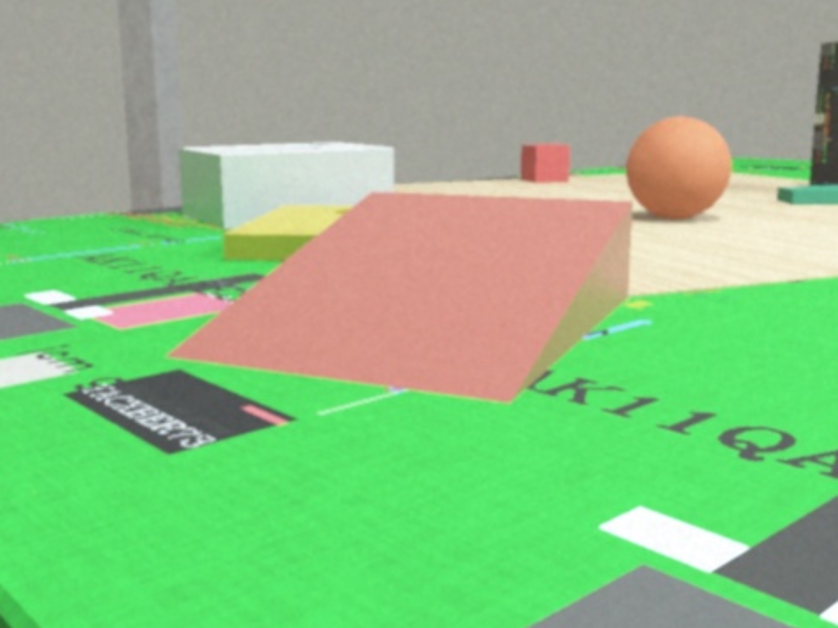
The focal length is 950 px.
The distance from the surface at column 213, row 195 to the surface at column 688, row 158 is 25.9 cm.
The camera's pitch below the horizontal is 13°.
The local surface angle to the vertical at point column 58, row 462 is 90°.
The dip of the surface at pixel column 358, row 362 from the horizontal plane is 15°.
